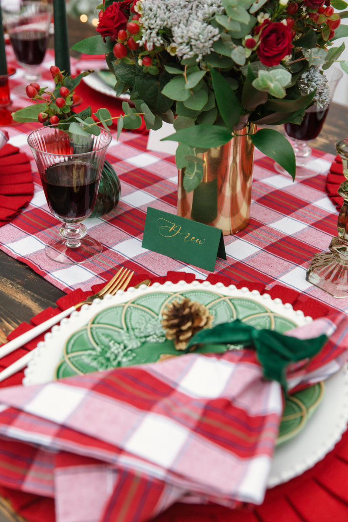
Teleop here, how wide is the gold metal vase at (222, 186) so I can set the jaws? 8.9 cm
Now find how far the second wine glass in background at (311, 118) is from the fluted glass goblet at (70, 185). 37.2 cm
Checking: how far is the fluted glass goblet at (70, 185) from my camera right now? 78.6 cm
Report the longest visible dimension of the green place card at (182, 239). 9.8 cm
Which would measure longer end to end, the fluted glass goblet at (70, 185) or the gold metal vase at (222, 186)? The fluted glass goblet
